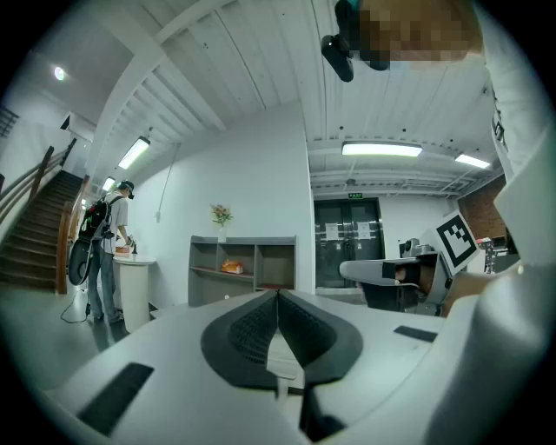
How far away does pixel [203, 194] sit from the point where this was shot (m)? 1.27 metres.
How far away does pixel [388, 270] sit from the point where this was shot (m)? 0.13 metres.
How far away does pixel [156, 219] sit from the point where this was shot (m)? 1.49 metres.
